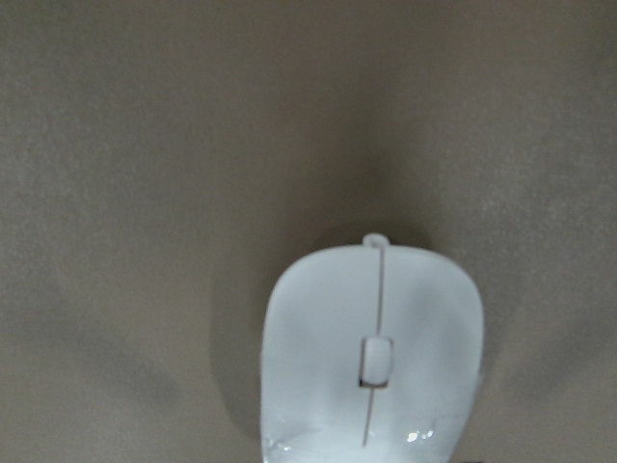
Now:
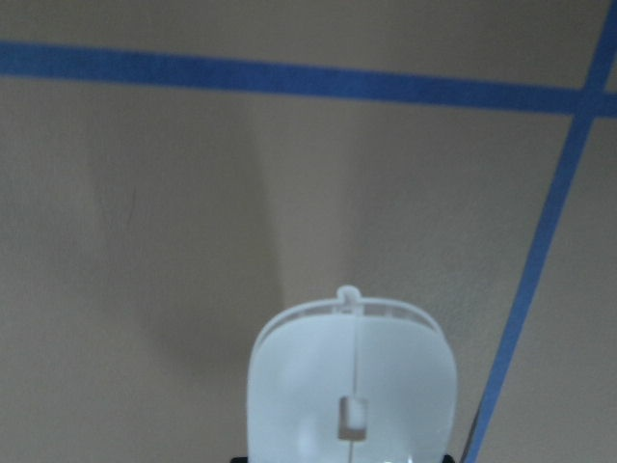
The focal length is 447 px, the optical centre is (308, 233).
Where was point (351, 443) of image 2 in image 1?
moved
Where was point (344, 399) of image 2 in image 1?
moved
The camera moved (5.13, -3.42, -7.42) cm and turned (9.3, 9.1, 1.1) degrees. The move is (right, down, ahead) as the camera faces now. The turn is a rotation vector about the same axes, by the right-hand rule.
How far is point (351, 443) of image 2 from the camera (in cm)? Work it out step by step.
In image 1: it moved, so can't triangulate
Estimated depth ≈ 14.1 cm
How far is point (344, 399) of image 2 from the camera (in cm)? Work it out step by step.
In image 1: it moved, so can't triangulate
Estimated depth ≈ 14.1 cm
